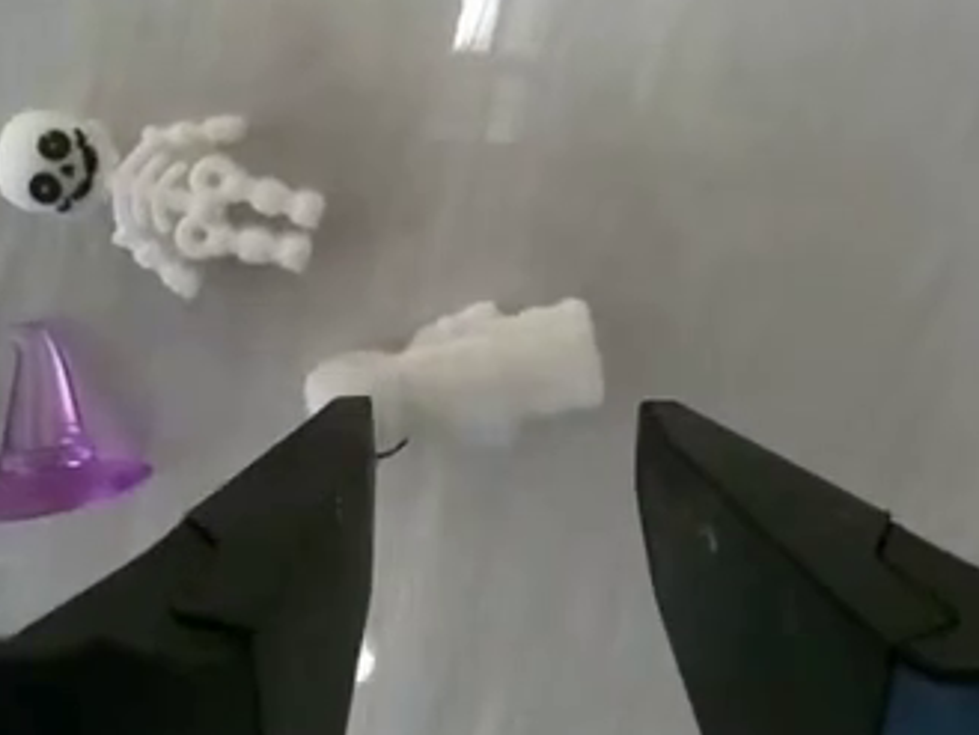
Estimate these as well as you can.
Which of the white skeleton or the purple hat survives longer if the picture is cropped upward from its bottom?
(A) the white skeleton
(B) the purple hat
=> (A)
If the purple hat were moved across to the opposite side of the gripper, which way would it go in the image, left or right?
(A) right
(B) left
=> (A)
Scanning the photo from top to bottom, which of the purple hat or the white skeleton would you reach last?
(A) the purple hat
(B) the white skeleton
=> (A)
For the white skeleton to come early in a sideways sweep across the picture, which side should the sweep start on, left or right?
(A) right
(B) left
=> (B)
